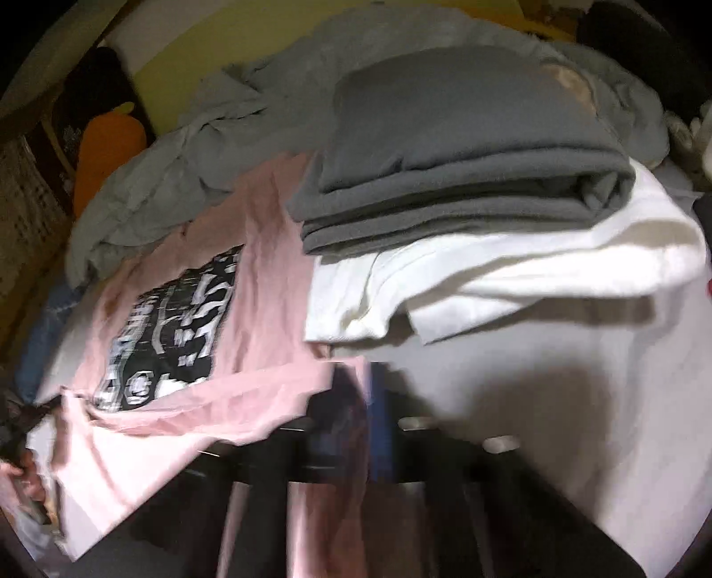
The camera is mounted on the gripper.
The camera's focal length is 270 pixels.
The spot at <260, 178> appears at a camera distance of 29.5 centimeters.
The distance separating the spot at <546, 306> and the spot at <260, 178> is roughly 31.8 centimeters.
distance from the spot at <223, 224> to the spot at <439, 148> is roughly 31.9 centimeters
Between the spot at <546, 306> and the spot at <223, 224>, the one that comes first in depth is the spot at <546, 306>.
